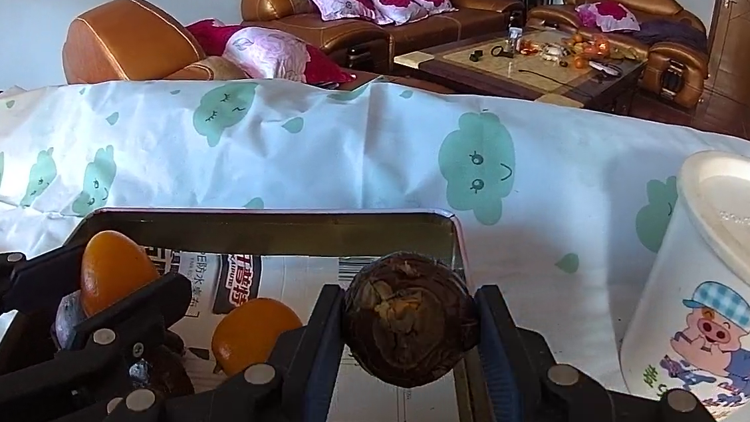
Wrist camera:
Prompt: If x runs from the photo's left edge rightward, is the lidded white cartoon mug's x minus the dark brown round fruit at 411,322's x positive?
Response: Yes.

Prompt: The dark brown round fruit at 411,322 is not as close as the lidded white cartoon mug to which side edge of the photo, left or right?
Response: Right.

